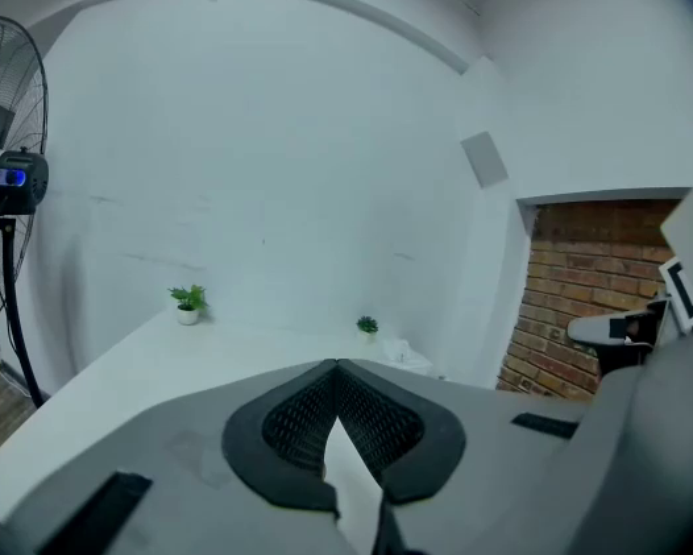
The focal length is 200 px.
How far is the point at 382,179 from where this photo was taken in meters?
0.603

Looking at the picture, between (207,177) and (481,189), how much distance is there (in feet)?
3.450

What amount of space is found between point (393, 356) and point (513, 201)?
0.772 m

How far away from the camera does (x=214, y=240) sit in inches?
18.25

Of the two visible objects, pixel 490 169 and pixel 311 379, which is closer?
pixel 311 379

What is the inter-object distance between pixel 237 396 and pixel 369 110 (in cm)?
79.1

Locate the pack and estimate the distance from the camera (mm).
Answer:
(403, 352), 484 mm

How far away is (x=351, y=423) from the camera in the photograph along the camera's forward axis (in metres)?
0.093

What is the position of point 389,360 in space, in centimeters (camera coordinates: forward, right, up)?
(45.4, 10.3, -19.7)

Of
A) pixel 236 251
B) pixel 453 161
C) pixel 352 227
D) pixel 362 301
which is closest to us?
pixel 236 251

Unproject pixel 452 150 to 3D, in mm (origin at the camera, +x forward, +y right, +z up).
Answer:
(690, 450, 517)

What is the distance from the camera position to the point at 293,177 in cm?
50.8

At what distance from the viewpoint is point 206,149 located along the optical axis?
16.05 inches

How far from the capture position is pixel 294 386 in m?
0.080

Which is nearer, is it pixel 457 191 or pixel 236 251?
pixel 236 251

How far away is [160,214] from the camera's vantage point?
1.294ft

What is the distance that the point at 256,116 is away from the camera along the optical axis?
43.6 centimetres

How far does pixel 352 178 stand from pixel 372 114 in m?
0.261
